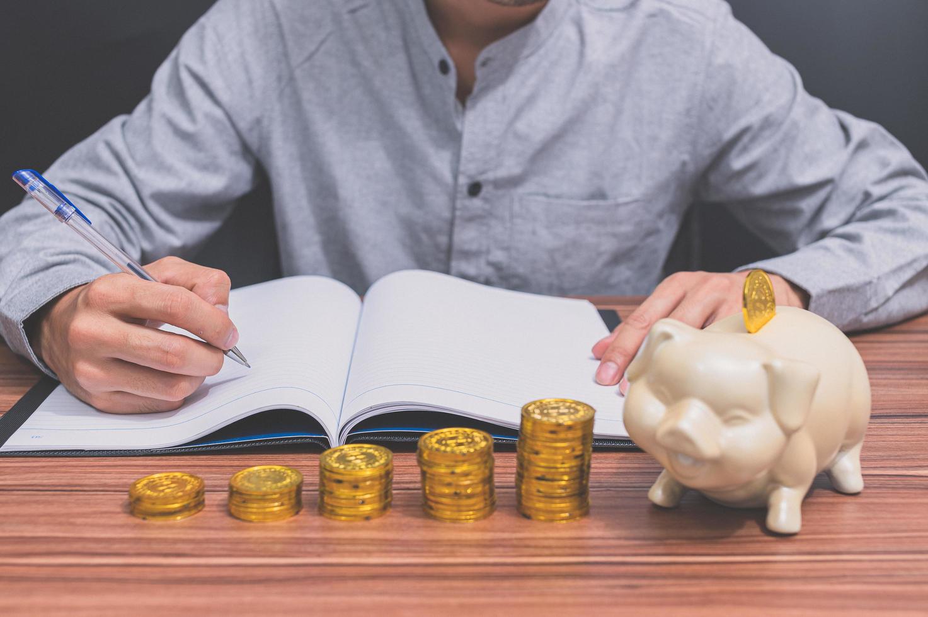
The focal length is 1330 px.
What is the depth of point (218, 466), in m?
0.576
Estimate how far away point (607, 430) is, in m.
0.585
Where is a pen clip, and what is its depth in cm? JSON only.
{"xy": [56, 192], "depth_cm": 64.4}
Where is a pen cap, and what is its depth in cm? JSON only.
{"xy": [47, 195], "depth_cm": 64.6}
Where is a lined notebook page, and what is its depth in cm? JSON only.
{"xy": [475, 352], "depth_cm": 64.3}
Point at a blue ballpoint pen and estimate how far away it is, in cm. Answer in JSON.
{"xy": [87, 230], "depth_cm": 65.2}
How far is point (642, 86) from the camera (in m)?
0.924
